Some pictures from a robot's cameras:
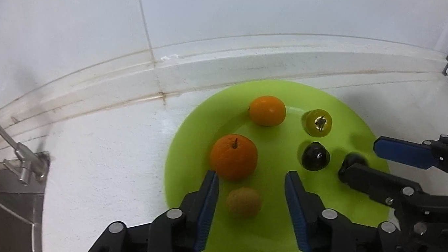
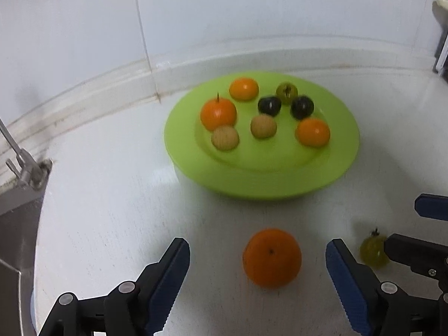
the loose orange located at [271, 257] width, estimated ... 39 mm.
